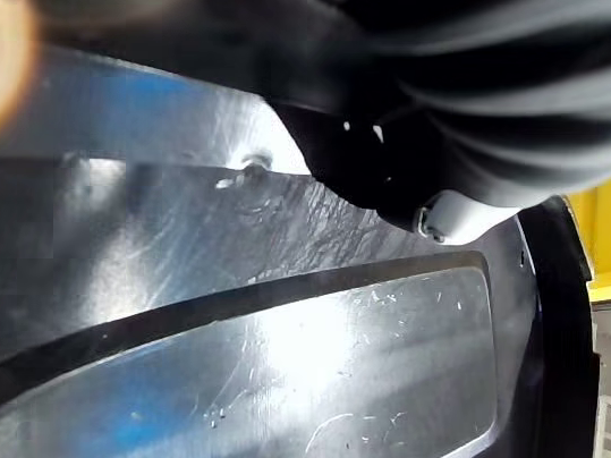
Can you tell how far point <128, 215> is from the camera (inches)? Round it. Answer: 4 in
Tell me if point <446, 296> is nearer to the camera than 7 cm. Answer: No
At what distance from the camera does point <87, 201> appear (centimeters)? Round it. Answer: 9 cm
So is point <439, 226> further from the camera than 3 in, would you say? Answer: Yes
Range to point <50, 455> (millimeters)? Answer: 83 mm
